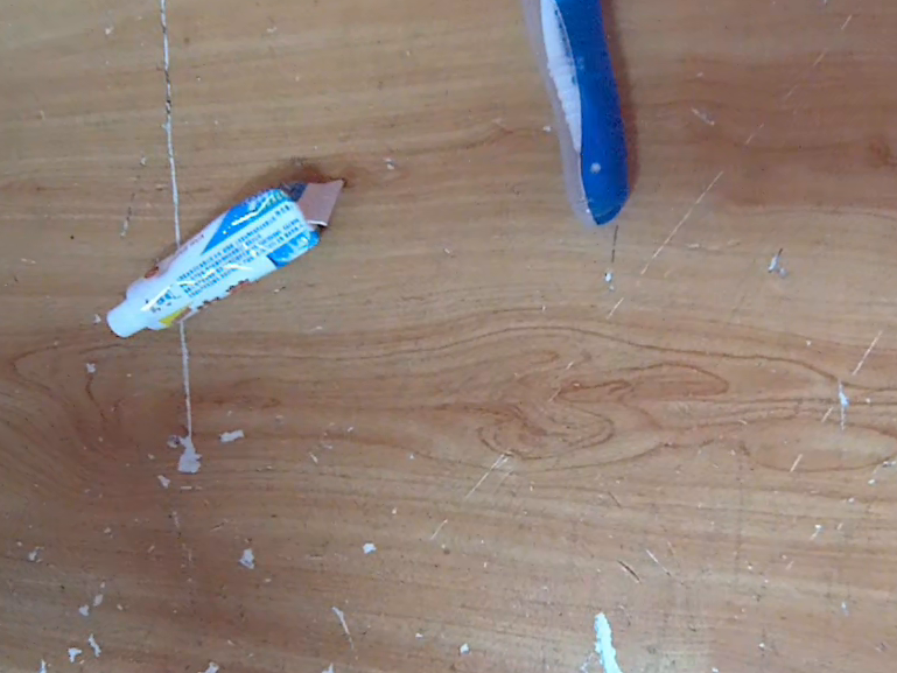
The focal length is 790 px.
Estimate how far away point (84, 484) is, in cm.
31.3
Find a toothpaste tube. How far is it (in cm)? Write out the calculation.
Position in the image: (265, 232)
Endpoints: (107, 322), (342, 188)
Apparent size = √((342 − 107)² + (322 − 188)²) = 271 px
Real size ≈ 10.0 cm
Distance from the camera = focal length × real size / apparent size = 790 × 10.0 / 271 = 29.2 cm
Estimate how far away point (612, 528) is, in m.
0.25
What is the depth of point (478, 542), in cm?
26.4
